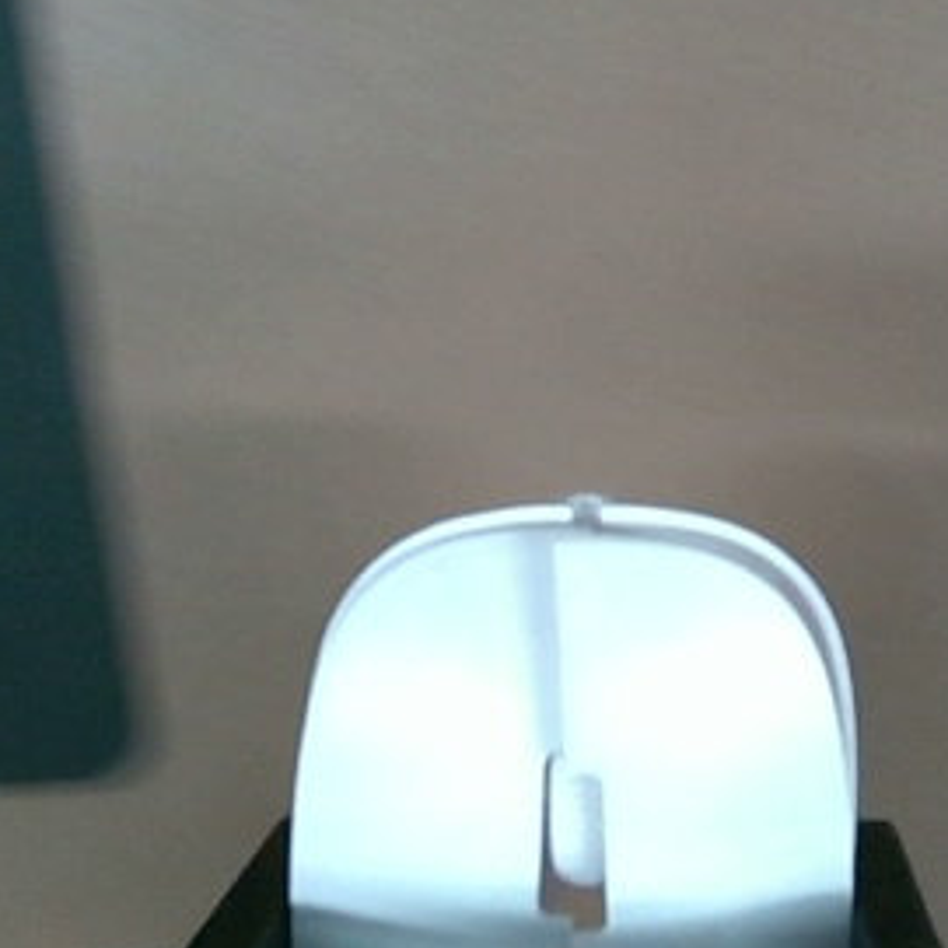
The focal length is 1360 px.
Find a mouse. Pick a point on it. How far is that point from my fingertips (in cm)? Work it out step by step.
Where the fingertips would meet: at (583, 933), depth: about 16.4 cm
Mouse: at (575, 788), depth: about 13.6 cm
Ahead = object depth - fingertip depth = 13.6 - 16.4 = -2.8 cm
Right of the fingertips: about 0.1 cm
Down from the fingertips: about -2.5 cm
Total distance = sqrt(ahead^2 + right^2 + down^2) = sqrt((-2.8)^2 + 0.1^2 + (-2.5)^2) = 3.8 cm
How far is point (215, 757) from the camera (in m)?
0.245
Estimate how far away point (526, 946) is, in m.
0.136
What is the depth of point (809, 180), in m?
0.225
